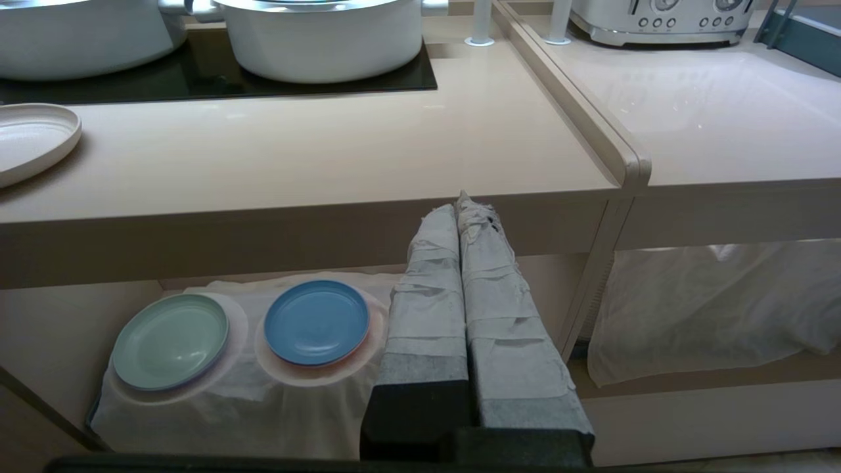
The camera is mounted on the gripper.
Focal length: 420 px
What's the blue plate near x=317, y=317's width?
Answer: Approximately 193 mm
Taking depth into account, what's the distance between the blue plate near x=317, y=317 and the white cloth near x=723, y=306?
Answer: Approximately 758 mm
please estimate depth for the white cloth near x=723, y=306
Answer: Approximately 765 mm
